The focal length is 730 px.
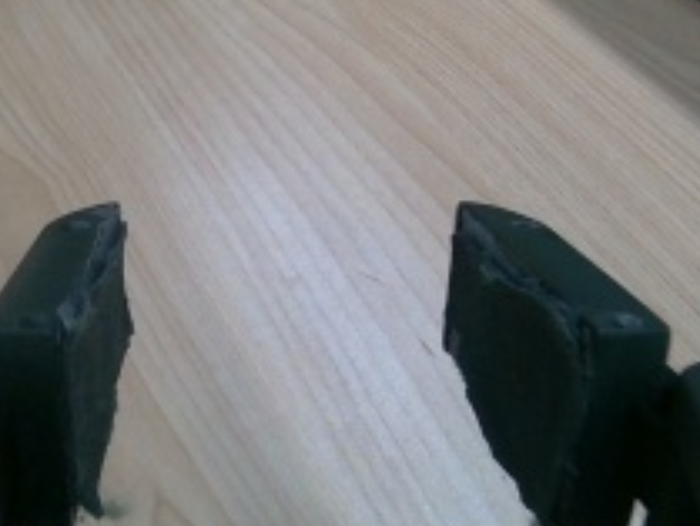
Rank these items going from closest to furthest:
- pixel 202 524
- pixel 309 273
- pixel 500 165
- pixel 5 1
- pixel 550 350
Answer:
pixel 550 350 < pixel 202 524 < pixel 309 273 < pixel 500 165 < pixel 5 1

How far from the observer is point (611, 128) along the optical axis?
0.241m

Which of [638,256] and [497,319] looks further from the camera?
[638,256]

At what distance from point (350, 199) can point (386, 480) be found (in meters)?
0.083

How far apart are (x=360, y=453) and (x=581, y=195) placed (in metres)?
0.102

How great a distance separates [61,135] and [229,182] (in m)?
0.061

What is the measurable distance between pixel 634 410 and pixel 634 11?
0.735 feet

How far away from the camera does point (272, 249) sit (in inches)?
8.45

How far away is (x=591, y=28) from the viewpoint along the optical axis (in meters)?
0.261

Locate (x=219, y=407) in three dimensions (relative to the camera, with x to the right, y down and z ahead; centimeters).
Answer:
(-3.5, 3.8, 19.2)

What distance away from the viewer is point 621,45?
0.848 feet

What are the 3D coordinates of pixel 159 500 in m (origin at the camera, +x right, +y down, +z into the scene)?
(-0.048, 0.059, 0.180)

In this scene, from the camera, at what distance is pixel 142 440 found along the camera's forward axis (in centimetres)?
18.6

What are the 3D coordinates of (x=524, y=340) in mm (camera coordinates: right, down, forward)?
(19, 9, 87)

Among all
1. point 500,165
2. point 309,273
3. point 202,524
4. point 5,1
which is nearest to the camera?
point 202,524

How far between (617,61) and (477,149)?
6.1cm

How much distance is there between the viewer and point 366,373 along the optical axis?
199 mm

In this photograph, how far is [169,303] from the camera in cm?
20.5

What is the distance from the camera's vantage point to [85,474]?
7.4 centimetres

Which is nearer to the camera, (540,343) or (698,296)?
(540,343)

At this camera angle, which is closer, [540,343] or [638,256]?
[540,343]

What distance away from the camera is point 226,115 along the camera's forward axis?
0.237 metres

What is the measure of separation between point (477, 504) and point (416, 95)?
0.419 ft
